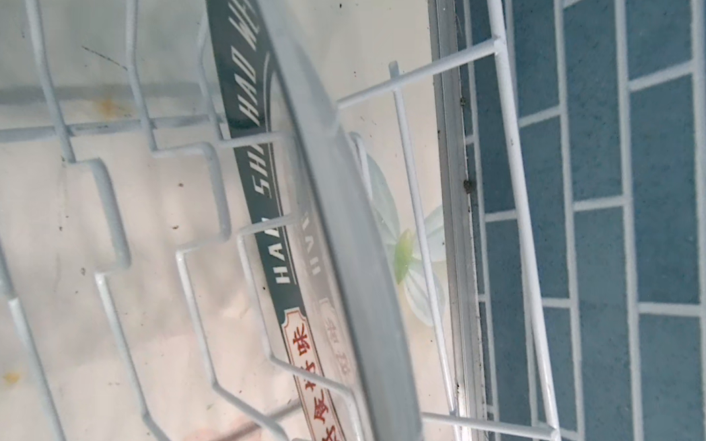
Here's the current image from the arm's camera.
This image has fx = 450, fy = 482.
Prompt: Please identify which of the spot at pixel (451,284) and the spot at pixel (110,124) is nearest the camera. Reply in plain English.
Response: In this photo, of the spot at pixel (451,284) and the spot at pixel (110,124), the one closer to the camera is the spot at pixel (110,124).

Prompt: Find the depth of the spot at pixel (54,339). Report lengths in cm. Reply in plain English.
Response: Seen from the camera, the spot at pixel (54,339) lies at a depth of 18.2 cm.

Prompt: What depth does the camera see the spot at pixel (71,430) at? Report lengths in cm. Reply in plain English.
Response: The camera sees the spot at pixel (71,430) at a depth of 18.1 cm.

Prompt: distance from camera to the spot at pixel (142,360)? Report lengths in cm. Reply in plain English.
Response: The estimated depth of the spot at pixel (142,360) from the camera is 19.6 cm.

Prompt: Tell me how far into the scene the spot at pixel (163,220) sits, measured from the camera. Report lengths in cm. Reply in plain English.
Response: The spot at pixel (163,220) appears at a camera distance of 20.7 cm.

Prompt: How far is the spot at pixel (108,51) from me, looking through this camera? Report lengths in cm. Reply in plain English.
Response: The distance from the camera to the spot at pixel (108,51) is 20.4 cm.

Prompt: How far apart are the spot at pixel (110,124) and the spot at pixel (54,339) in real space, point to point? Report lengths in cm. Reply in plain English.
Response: The direct distance between the spot at pixel (110,124) and the spot at pixel (54,339) works out to 8.0 cm.

